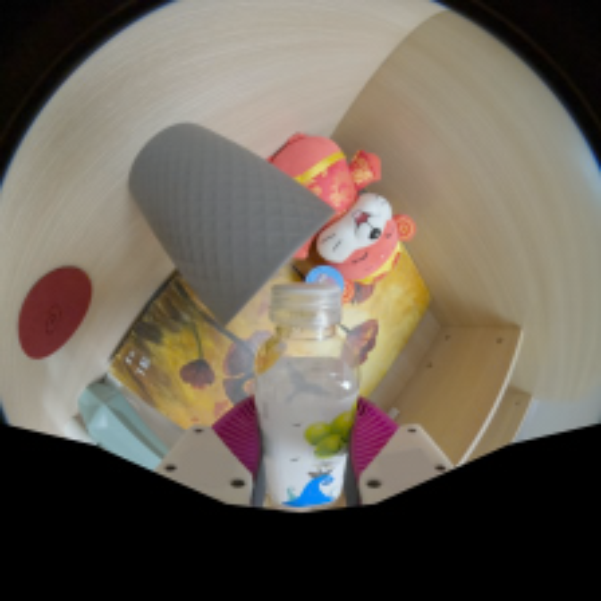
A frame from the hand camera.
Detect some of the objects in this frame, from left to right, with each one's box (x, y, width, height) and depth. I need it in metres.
yellow floral placemat: [110, 247, 319, 182]; 0.284 m
gray textured cup: [129, 123, 204, 202]; 0.084 m
wooden shelf: [392, 327, 131, 137]; 0.366 m

